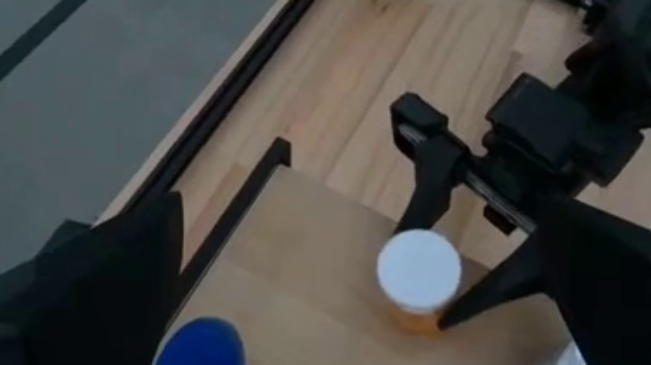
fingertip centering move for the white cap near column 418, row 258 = 4.3 cm right / 11.8 cm down.
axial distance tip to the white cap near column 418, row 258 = 16.8 cm.
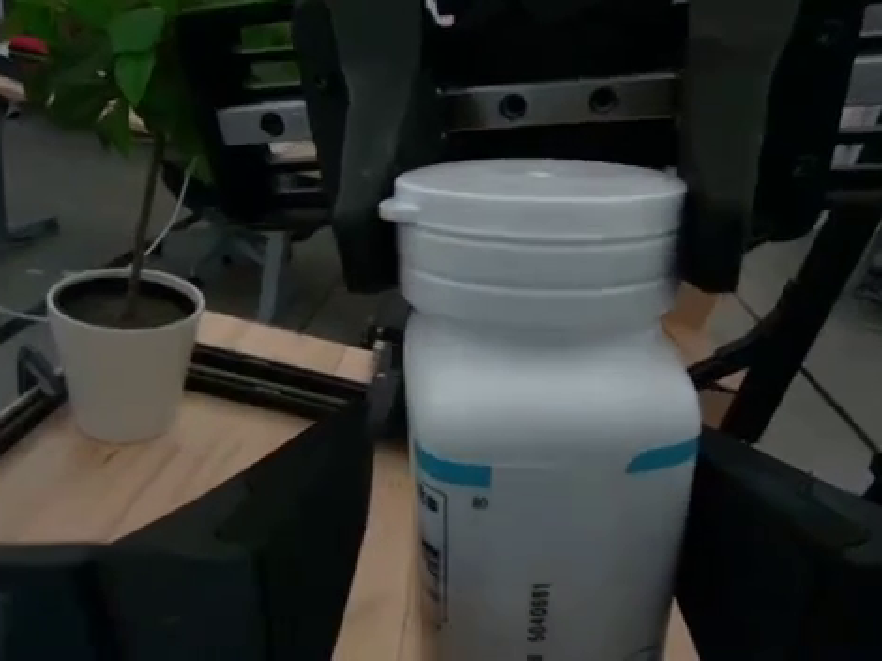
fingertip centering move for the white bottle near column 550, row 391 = 0.2 cm right / 2.2 cm up.
